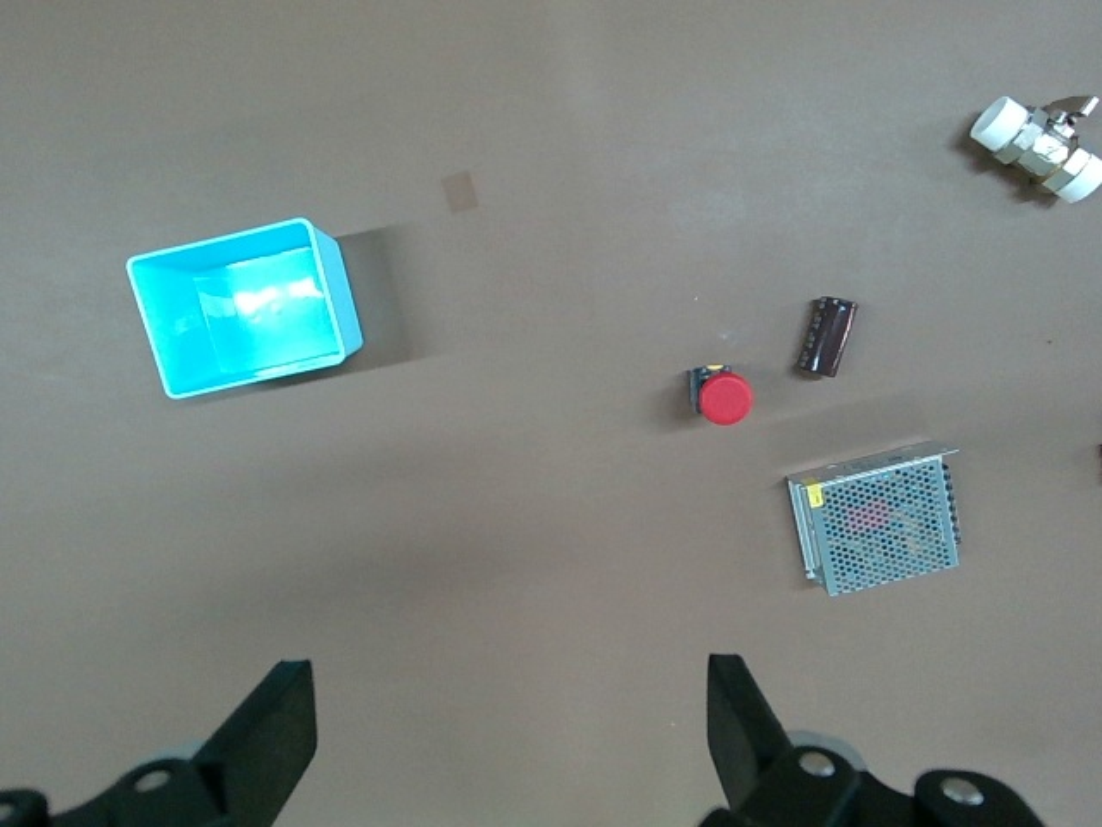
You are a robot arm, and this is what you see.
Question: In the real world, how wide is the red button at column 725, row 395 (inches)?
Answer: 1.6

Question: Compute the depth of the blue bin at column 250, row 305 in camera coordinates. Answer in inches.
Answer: 22.2

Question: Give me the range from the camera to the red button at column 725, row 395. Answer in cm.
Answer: 49.1

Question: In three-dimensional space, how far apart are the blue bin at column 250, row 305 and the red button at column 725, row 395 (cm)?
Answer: 39.9

